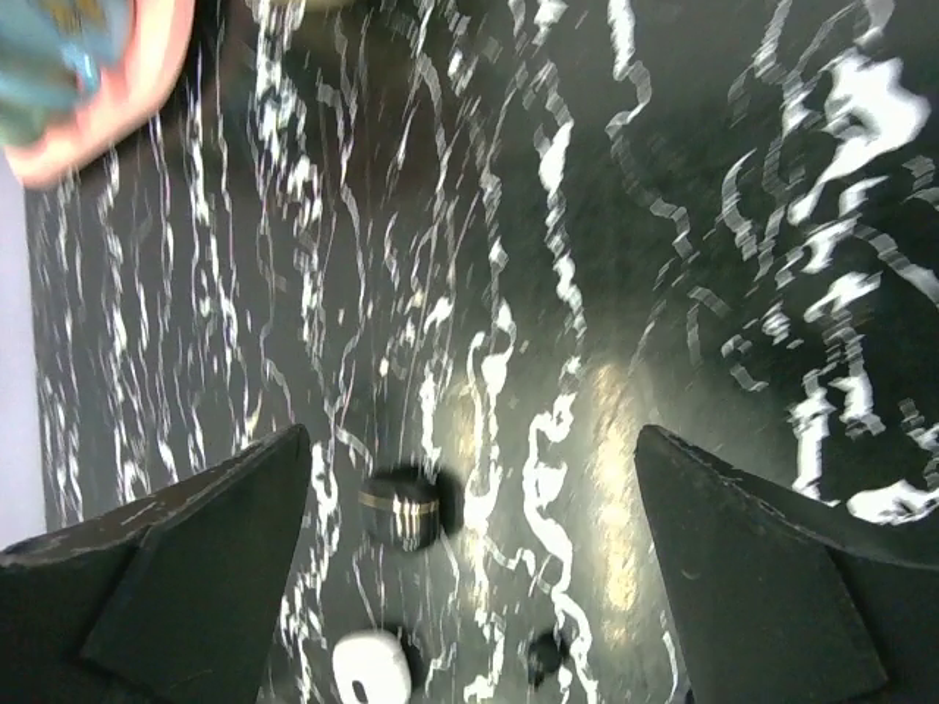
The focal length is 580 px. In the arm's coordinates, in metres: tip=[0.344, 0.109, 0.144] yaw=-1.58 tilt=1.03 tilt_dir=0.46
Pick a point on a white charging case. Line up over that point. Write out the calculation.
White charging case: at (370, 663)
Going straight down, the gripper lands at: (650, 399)
Offset right in the image ~ -0.164 m
Offset up in the image ~ -0.163 m
Image right, in the arm's axes = (cos(yaw), sin(yaw)) = (cos(-1.58), sin(-1.58)) = (-0.009, -1.000)
Image up, in the arm's axes = (-sin(yaw), cos(yaw)) = (1.000, -0.009)
Move = offset right * image right + offset up * image up = -0.164 * (-0.009, -1.000) + (-0.163) * (1.000, -0.009) = (-0.162, 0.165) m
Target = tip + move = (0.344, 0.109) + (-0.162, 0.165) = (0.182, 0.274) m
Length of the move = sqrt((-0.162)**2 + 0.165**2) = 0.231 m
Lined up before moving (within 0.02 m)? 0.231 >= 0.02, so no
